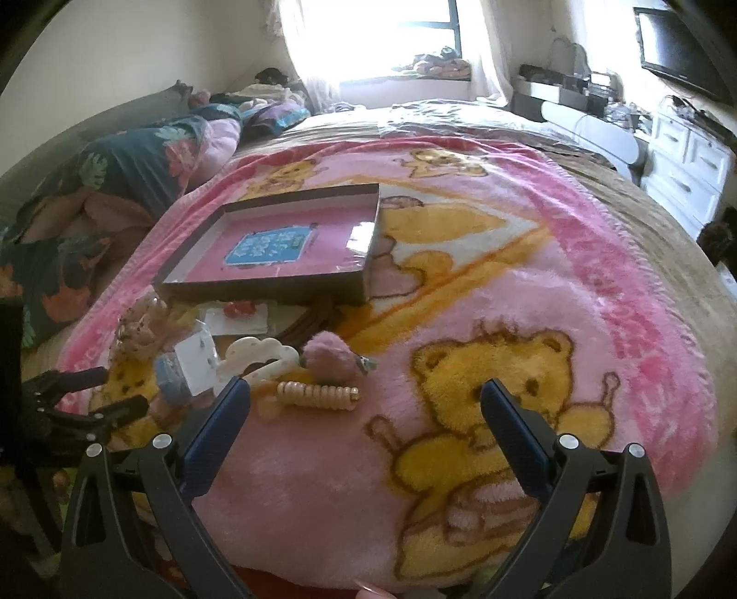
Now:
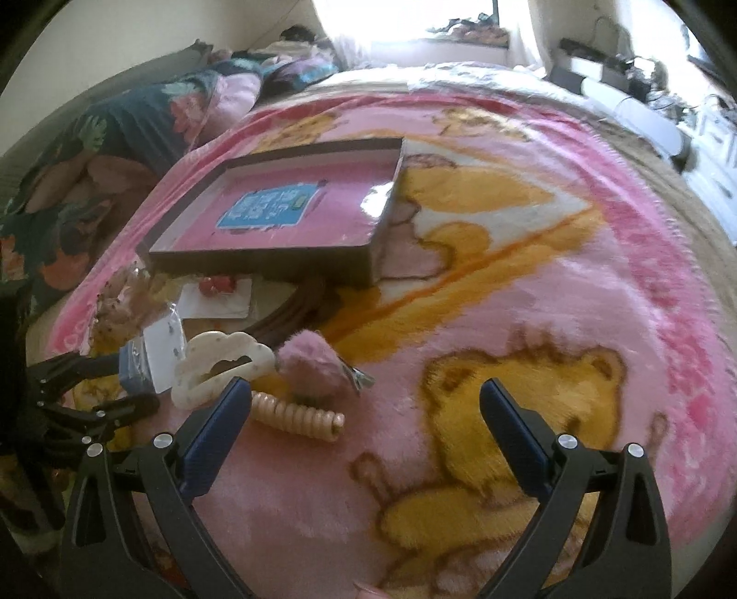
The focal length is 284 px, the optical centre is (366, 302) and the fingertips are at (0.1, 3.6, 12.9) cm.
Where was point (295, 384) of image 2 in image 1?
[320, 370]
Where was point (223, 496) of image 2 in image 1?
[261, 472]
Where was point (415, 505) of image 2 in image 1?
[419, 452]
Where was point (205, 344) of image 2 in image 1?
[242, 348]
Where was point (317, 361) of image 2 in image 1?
[336, 350]
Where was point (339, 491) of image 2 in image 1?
[360, 448]
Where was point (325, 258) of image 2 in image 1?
[326, 284]
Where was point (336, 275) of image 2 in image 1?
[337, 296]
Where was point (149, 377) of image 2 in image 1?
[185, 382]
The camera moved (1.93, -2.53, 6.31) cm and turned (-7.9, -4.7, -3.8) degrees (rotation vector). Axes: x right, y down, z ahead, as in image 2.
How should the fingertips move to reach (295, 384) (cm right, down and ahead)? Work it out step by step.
In image 1: (320, 370)
Lens distortion: small
With the camera's turn undone = (320, 370) rotated by (7.9, 4.7, 3.8) degrees = (341, 327)
Disparity in y = 327 - 384 = -57 px
Pixels from centre = 327 - 302 = 25 px
Depth = (focal length * move down - pixels from centre * move ahead) / disparity = (284 * (-2.53) - 25 * 6.31) / (-57) = (-718.52 - 157.75) / (-57) = -876.27 / (-57) = 15.4 cm
Right of the camera ≈ -4.1 cm
Down from the camera ≈ 4.7 cm
From the fingertips = (right, down, depth) - fingertips = (-4.1, 4.7, 15.4) - (0.1, 3.6, 12.9) = (-4.2, 1.1, 2.5) cm
Is that point where the fingertips would close? no
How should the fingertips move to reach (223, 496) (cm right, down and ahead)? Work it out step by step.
In image 1: (261, 472)
Lens distortion: too large to triangulate
Depth ≈ 12.6 cm
Right of the camera ≈ -8.7 cm
Down from the camera ≈ 11.9 cm
From the fingertips = (right, down, depth) - fingertips = (-8.7, 11.9, 12.6) - (0.1, 3.6, 12.9) = (-8.8, 8.3, -0.3) cm
Is that point where the fingertips would close? no
